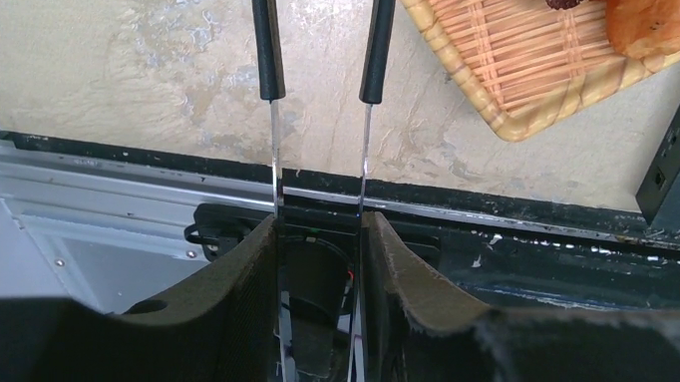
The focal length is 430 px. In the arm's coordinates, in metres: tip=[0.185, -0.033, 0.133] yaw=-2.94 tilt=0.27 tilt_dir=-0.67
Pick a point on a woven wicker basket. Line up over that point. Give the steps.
Woven wicker basket: pixel (529, 60)
Going straight down, the gripper lands at: (374, 60)
Error right in the picture ≈ 0.078 m
Error up in the picture ≈ 0.019 m
Picture right, in the arm's axes = (cos(yaw), sin(yaw)) = (cos(-2.94), sin(-2.94)) = (-0.980, -0.200)
Picture up, in the arm's axes = (-sin(yaw), cos(yaw)) = (0.200, -0.980)
Move = error right * picture right + error up * picture up = 0.078 * (-0.980, -0.200) + 0.019 * (0.200, -0.980) = (-0.073, -0.034) m
New position = tip + move = (0.185, -0.033) + (-0.073, -0.034) = (0.112, -0.067) m
Length of the move = sqrt((-0.073)^2 + (-0.034)^2) = 0.081 m
Lined up before moving (within 0.02 m)? 0.081 >= 0.02, so no
